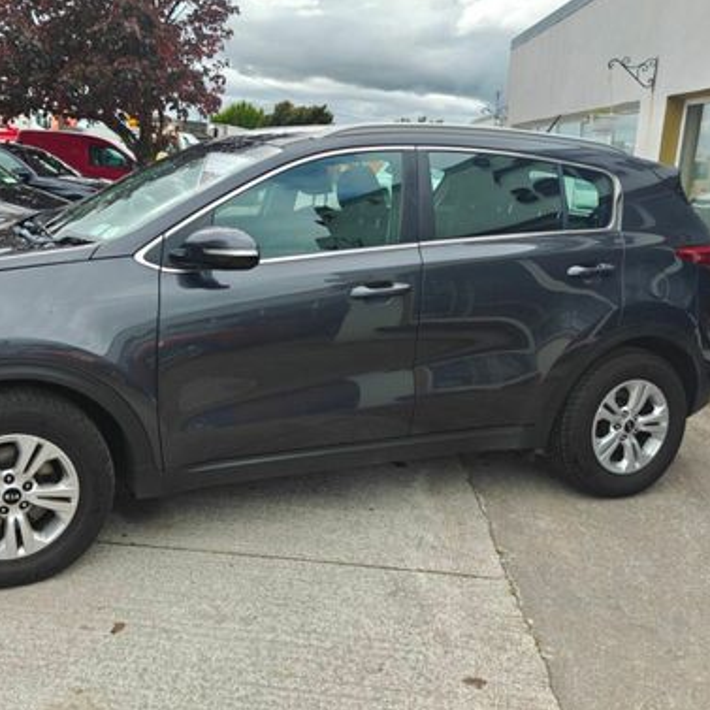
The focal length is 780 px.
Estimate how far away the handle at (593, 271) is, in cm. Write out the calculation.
Endpoints: (566, 273), (615, 269)
Actual size ≈ 20.9 cm
Apparent size = √((615 - 566)² + (273 - 269)²) = 49 px
Depth = focal length · actual size / apparent size = 780 · 20.9 / 49 = 332.7 cm
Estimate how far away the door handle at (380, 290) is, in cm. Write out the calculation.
Endpoints: (349, 293), (412, 287)
Actual size ≈ 23.8 cm
Apparent size = √((412 - 349)² + (293 - 287)²) = 63 px
Depth = focal length · actual size / apparent size = 780 · 23.8 / 63 = 294.7 cm
